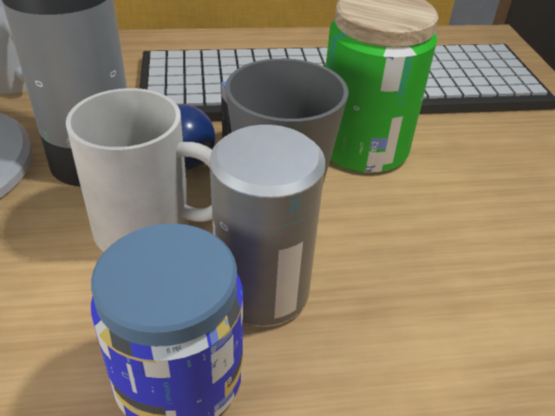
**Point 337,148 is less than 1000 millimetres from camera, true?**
Yes

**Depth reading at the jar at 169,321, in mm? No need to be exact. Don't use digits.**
Two hundred sixty-four millimetres

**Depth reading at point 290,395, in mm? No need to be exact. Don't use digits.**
Three hundred forty-five millimetres

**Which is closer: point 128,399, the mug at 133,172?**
Point 128,399

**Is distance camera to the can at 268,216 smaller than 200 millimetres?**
No

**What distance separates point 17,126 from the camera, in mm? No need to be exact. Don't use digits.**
Five hundred eleven millimetres

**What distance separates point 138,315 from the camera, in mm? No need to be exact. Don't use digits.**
Two hundred sixty-six millimetres

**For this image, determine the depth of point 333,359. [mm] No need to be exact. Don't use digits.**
Three hundred sixty-six millimetres

